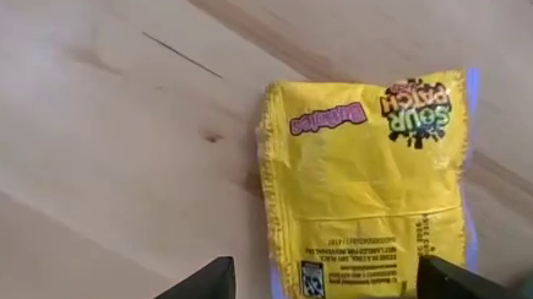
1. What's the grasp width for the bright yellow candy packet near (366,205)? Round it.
6cm.
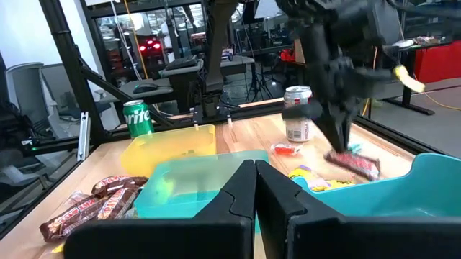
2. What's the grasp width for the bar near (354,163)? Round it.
3cm.
